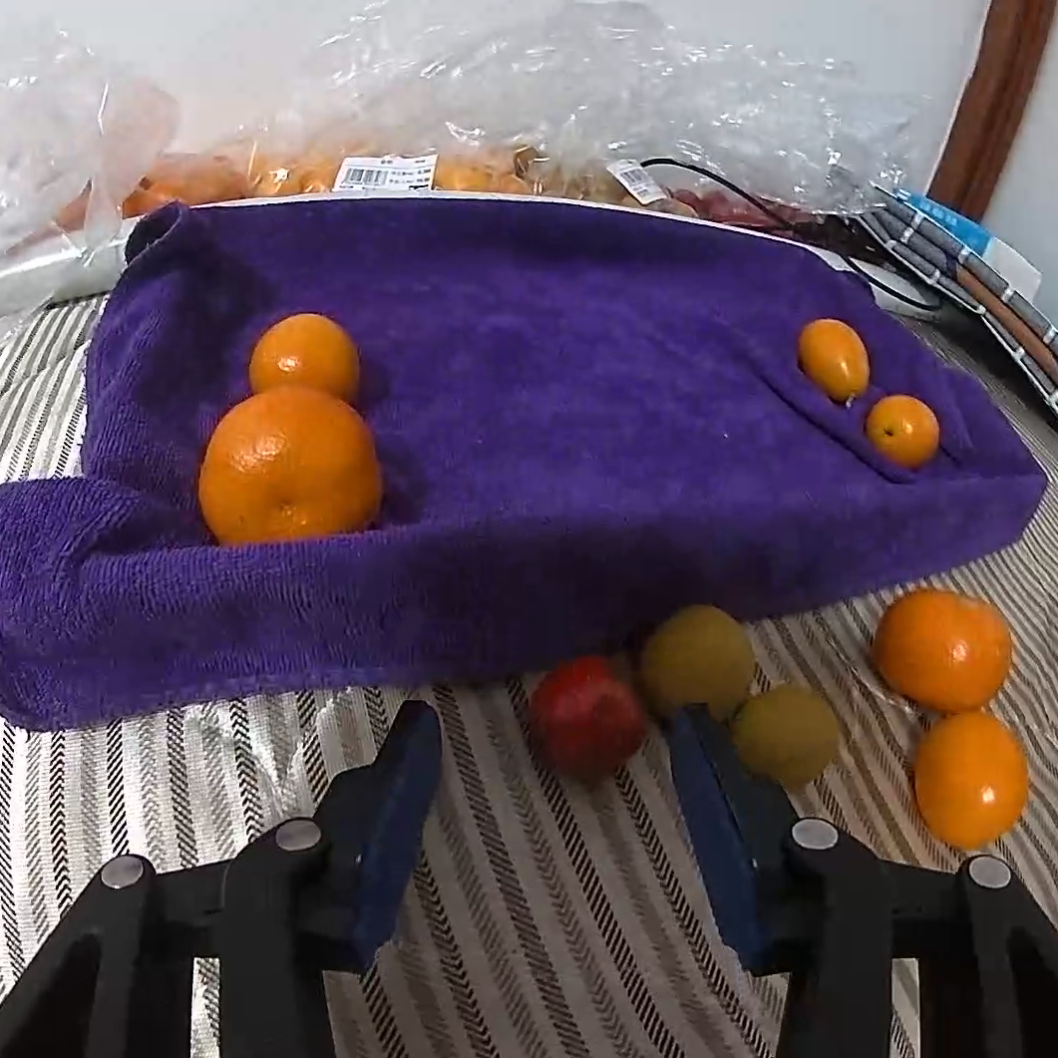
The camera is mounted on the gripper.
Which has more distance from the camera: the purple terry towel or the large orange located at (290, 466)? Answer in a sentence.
The purple terry towel sits farther back.

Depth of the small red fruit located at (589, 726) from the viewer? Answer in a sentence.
It's about 4.5 inches away.

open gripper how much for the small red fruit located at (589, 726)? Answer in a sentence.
I'd say 0.9 inches.

